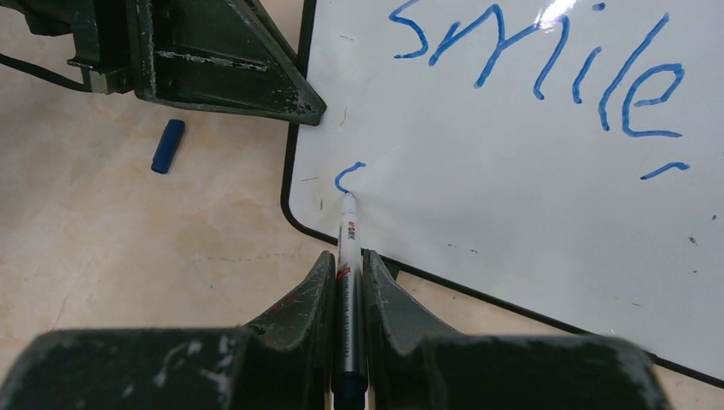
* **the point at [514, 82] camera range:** 0.166 meters
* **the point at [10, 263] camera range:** 0.243 meters
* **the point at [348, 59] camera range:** 0.176 meters
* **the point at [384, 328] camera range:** 0.075 meters
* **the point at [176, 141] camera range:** 0.272 meters
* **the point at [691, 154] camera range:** 0.161 meters
